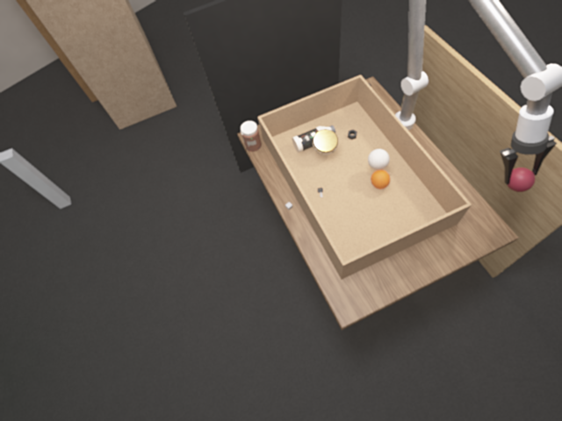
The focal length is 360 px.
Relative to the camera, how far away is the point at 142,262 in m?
1.83

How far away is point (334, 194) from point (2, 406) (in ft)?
5.56

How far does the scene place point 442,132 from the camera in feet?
4.95

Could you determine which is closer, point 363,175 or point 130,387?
point 363,175

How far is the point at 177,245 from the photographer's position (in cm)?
186.0

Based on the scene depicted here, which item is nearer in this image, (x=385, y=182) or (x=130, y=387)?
(x=385, y=182)

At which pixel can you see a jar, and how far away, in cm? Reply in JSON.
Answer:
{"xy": [251, 136], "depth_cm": 124.9}

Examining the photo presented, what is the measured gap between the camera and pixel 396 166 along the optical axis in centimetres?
122.6

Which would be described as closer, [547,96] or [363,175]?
[547,96]

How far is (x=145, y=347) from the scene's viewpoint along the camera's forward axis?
1.63m

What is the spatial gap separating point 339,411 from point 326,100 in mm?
1200

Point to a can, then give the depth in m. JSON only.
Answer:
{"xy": [325, 142], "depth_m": 1.217}

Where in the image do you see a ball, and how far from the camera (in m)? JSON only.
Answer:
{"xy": [522, 180], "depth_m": 0.952}

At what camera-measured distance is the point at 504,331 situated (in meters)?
1.50

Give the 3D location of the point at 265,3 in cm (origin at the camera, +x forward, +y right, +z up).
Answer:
(131.3, -5.6, 75.3)

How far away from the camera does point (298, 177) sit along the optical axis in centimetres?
124.6

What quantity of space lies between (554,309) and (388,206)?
987 mm

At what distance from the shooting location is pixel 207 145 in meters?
2.17

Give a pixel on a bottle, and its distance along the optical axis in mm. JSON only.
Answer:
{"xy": [307, 139], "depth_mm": 1255}

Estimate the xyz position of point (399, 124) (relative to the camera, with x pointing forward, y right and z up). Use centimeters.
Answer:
(117.0, 38.2, 27.7)

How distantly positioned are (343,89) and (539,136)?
64.8 centimetres
